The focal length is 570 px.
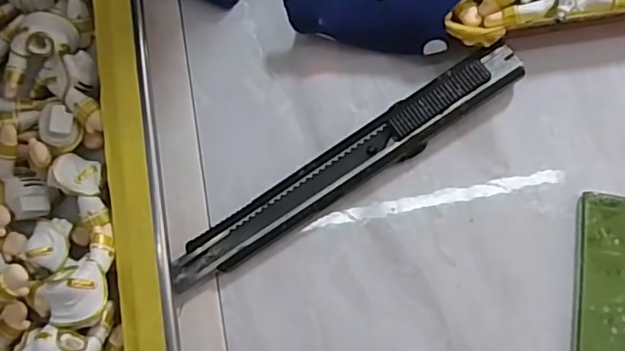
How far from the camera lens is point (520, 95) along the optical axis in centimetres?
19.1

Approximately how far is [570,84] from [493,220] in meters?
0.05

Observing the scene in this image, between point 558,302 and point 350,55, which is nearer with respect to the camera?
point 558,302

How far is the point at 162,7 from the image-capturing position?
21.2 centimetres

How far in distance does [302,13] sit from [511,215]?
0.313 feet

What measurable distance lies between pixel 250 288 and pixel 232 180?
37 millimetres

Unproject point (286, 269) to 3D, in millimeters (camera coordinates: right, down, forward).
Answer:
(-9, 31, 190)

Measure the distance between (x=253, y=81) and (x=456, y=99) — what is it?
71mm

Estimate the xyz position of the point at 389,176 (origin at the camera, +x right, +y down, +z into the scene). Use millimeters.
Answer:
(26, 0, 192)

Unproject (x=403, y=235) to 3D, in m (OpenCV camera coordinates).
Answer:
(0.030, 0.020, 0.188)

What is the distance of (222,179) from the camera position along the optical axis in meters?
0.20

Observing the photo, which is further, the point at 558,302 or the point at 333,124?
the point at 333,124

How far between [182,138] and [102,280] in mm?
57

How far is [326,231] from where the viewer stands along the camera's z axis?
0.624ft

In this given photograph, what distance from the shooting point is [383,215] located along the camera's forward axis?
0.622ft

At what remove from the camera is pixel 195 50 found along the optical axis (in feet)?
0.69

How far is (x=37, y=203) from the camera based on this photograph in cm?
19.3

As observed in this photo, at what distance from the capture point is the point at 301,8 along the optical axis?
19.0 cm

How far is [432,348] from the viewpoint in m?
0.18

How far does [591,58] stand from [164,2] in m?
0.15
